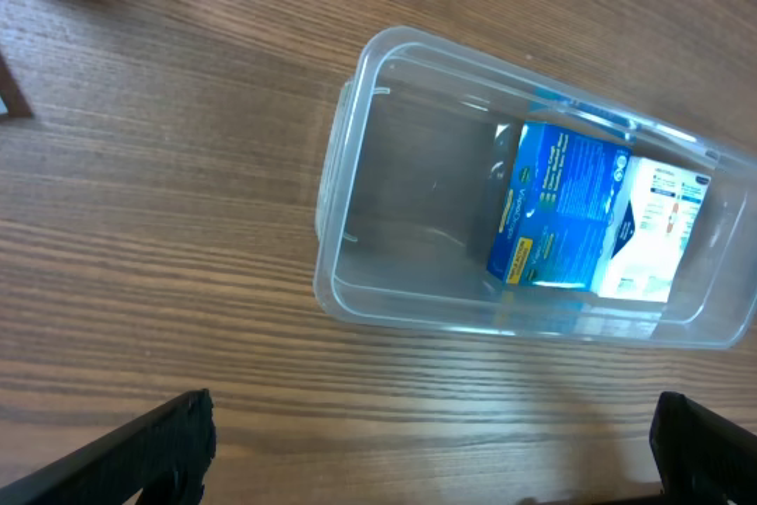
(1) How far should the end effector advance along its axis to be level with the blue box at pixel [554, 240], in centimetres? Round it.
Solution: 22 centimeters
(2) From the jaws, how far left or right is the blue box, in centimetres? Round it.
Solution: right 8 centimeters
